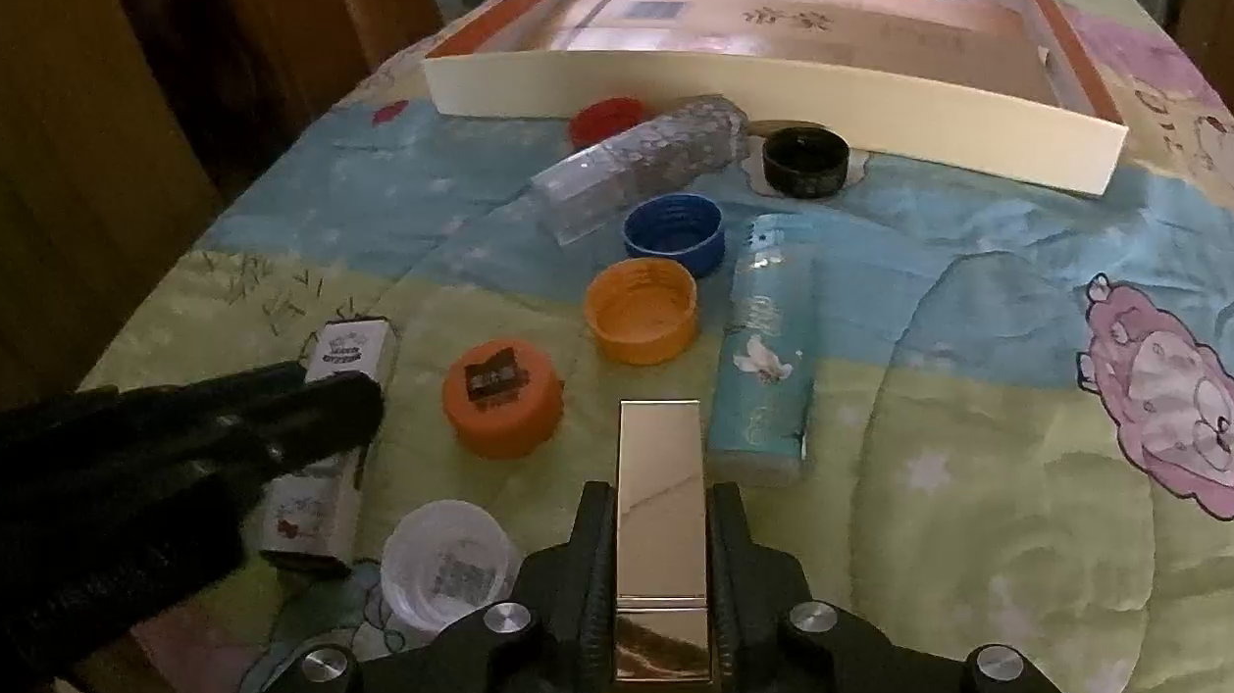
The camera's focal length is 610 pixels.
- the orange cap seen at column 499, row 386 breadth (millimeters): 29
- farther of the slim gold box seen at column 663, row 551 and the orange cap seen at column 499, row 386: orange cap
